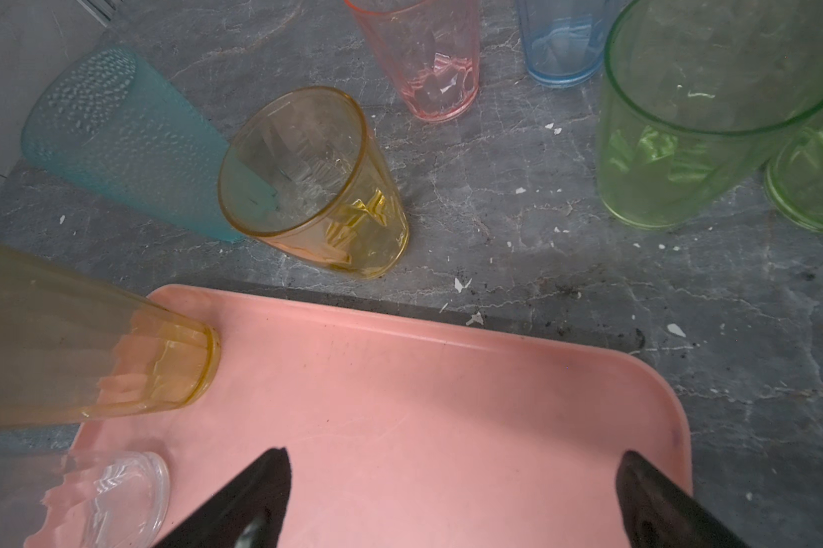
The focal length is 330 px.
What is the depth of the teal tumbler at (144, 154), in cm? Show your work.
Actual size ≈ 7.3 cm
Opposite edges: (124, 203), (173, 87)
Apparent size = √((173 - 124)² + (203 - 87)²) = 126 px
Distance from the camera = focal length × actual size / apparent size = 330 × 7.3 / 126 = 19.1 cm
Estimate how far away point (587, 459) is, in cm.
17.0
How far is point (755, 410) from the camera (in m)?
0.164
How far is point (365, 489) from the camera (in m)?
0.191
